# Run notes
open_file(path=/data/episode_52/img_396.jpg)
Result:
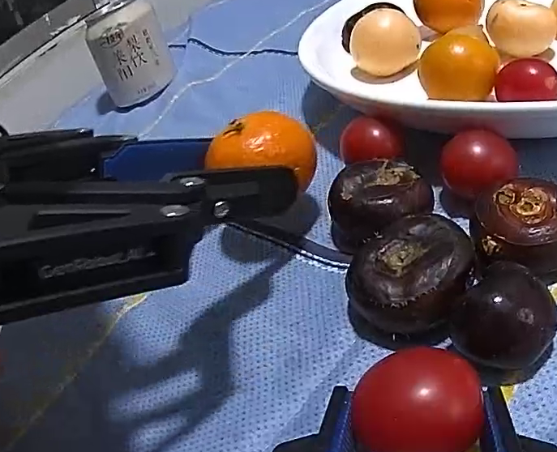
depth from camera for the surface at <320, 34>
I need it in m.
0.306
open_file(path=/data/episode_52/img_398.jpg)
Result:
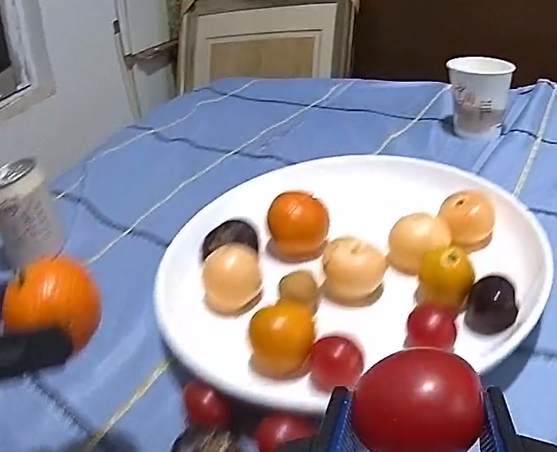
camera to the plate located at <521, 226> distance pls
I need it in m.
0.313
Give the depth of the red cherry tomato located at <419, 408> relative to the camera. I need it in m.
0.100
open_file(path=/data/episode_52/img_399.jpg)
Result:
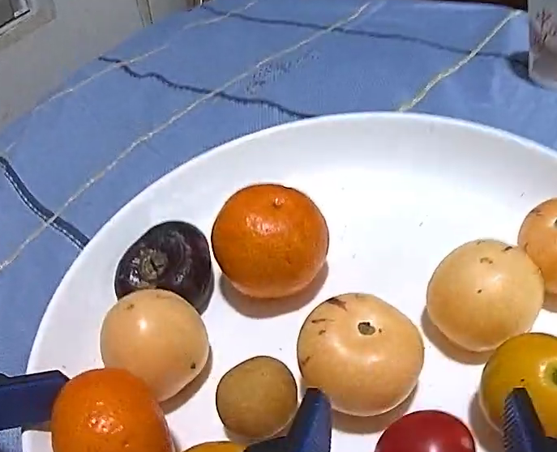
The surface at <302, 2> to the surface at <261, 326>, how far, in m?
0.492
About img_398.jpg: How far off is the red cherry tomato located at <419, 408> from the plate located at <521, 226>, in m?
0.256
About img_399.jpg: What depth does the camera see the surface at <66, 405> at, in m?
0.137
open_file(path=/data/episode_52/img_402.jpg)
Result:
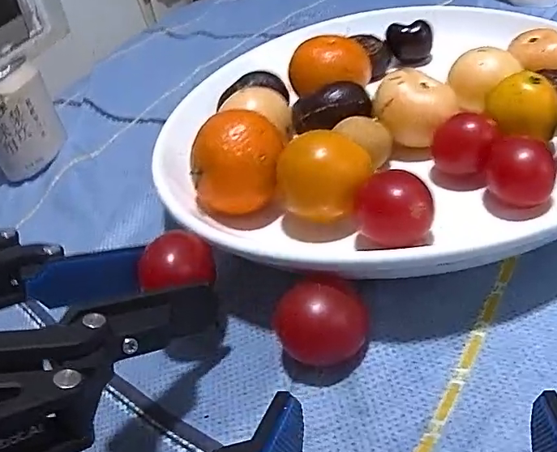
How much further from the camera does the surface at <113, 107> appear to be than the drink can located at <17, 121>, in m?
0.078
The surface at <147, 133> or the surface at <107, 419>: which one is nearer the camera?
surface at <107, 419>
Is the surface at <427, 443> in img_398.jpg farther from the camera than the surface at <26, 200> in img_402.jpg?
Nope.
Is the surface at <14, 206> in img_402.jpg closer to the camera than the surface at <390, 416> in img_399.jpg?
Nope.
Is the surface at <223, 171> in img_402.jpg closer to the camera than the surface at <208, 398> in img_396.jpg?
Nope.
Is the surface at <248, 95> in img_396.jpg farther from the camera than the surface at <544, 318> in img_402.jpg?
Yep.
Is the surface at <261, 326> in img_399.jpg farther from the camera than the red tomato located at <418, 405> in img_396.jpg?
Yep.
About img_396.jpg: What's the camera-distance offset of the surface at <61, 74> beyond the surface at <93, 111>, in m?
0.820
